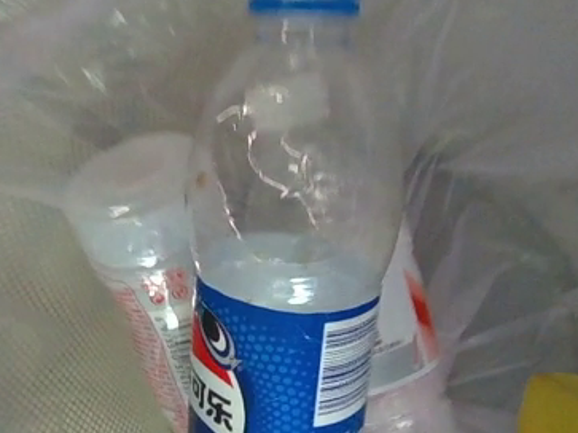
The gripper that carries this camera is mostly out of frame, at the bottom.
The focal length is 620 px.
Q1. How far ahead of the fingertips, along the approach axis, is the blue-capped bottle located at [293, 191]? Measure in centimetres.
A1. 8.8 centimeters forward.

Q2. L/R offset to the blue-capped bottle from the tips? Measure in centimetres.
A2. Approximately 2.5 centimeters right.

